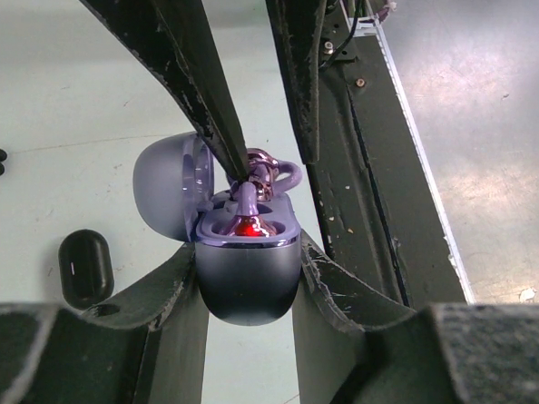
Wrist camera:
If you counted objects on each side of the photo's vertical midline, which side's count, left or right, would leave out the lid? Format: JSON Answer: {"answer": "right"}
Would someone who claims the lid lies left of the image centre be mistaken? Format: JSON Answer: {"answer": "no"}
